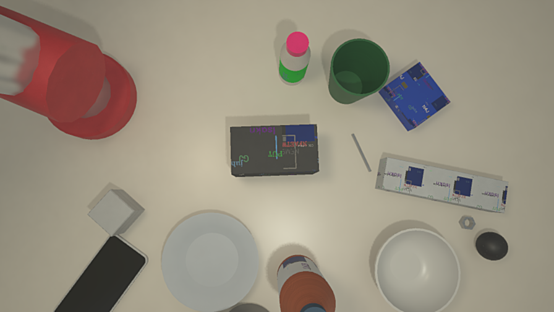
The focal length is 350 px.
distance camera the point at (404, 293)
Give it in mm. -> 539
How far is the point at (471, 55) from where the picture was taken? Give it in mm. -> 595
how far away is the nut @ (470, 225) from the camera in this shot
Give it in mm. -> 559
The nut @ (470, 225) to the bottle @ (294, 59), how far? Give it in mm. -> 378
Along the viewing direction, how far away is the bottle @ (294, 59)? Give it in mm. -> 485
